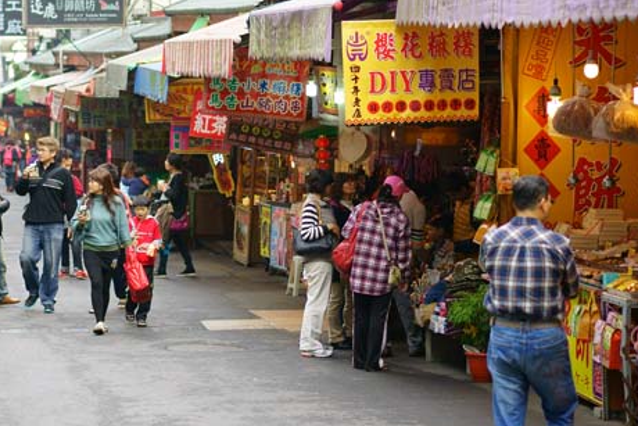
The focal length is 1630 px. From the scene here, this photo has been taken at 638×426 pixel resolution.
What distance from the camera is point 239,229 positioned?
92.7 ft

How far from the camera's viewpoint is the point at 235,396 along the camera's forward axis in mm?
13979

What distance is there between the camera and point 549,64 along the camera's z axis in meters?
15.5

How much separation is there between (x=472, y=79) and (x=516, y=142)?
0.93 meters

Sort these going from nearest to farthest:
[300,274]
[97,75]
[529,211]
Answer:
[529,211] < [300,274] < [97,75]

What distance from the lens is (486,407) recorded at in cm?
1341

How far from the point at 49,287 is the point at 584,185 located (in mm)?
7823

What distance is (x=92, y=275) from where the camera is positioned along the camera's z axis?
1830 centimetres

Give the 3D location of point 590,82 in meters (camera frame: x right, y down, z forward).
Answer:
(2.55, -1.23, 15.40)

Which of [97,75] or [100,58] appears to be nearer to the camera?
[97,75]

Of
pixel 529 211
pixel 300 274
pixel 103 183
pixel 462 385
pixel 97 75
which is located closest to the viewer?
pixel 529 211

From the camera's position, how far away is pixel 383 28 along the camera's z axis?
1464 cm

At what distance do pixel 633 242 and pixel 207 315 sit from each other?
22.9ft

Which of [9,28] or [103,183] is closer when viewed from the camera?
[103,183]

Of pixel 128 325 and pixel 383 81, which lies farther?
pixel 128 325

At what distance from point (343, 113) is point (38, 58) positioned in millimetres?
41106

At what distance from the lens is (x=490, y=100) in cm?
1645

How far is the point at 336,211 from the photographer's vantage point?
17.1 meters

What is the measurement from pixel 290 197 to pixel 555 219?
9457 mm

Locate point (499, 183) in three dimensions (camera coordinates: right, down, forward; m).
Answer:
(1.71, -0.28, 15.51)

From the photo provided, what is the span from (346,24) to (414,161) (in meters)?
5.16

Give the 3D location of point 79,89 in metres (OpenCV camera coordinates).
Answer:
(-5.04, -2.60, 34.07)

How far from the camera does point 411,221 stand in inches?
708
